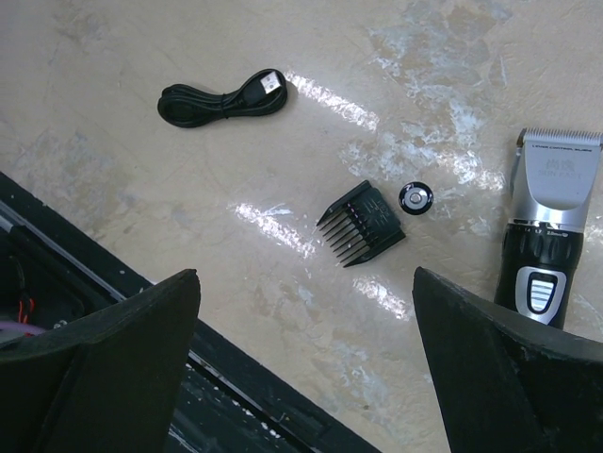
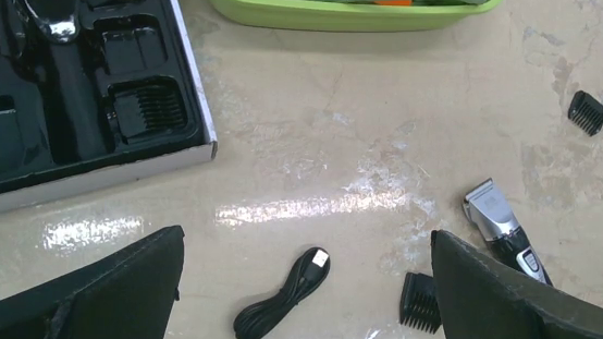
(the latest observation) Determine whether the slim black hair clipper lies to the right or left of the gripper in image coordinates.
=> right
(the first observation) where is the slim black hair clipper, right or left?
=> right
